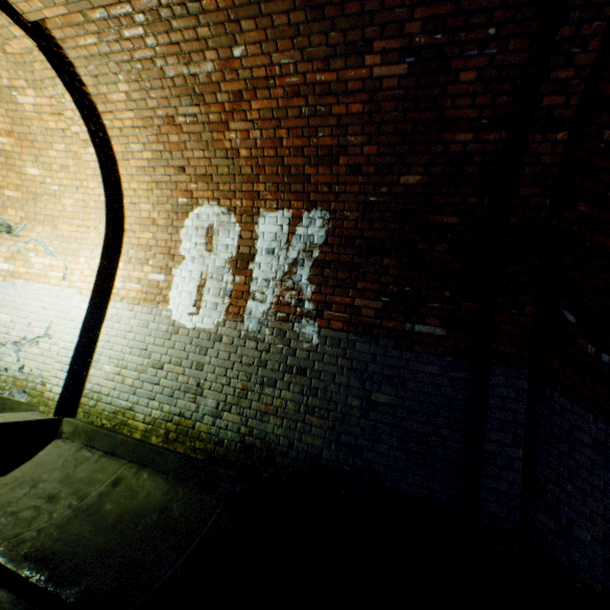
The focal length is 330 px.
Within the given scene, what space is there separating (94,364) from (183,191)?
2.57 meters

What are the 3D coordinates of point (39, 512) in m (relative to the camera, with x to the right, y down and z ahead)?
(-2.43, 1.89, 3.02)

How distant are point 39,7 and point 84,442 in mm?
4629

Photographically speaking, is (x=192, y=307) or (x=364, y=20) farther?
(x=192, y=307)

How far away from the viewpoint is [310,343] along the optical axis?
366 centimetres

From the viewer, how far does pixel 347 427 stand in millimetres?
3380

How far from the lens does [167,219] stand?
4379 mm

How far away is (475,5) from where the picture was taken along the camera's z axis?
2.46 metres

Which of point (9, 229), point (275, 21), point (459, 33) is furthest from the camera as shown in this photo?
point (9, 229)

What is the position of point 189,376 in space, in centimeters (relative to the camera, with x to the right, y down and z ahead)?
(-138, 85, 398)

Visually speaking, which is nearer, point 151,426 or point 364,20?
point 364,20

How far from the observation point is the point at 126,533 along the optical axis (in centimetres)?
294

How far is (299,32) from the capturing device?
2.88 m

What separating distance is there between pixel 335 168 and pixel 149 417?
3.58 meters

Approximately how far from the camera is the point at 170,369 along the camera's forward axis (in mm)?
4065

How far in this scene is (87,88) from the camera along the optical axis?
3874 millimetres

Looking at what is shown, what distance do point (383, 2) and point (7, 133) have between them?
517cm

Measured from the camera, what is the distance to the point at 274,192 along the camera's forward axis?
383 centimetres

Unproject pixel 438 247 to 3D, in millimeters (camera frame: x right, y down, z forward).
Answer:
(1340, -586, 3396)

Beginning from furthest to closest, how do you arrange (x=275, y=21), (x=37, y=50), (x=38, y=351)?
(x=38, y=351), (x=37, y=50), (x=275, y=21)

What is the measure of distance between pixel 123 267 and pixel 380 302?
351 cm

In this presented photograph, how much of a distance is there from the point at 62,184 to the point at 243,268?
3.18 m

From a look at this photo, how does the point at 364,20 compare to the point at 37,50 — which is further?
the point at 37,50
